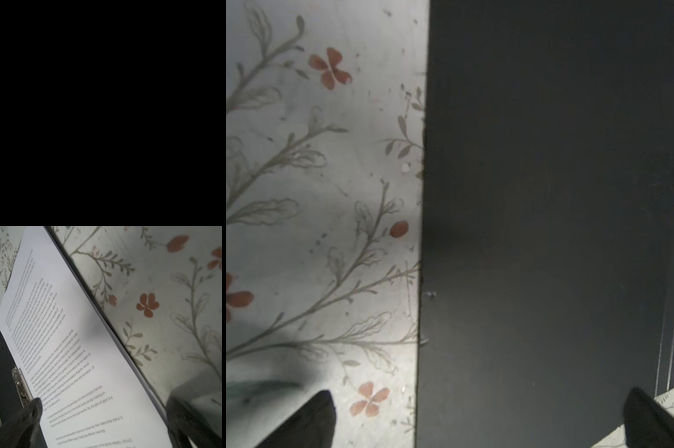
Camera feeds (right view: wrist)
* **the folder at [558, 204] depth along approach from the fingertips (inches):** 3.6
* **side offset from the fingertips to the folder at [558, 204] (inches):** right by 1.8
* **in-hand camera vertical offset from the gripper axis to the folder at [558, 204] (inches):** up by 1.2
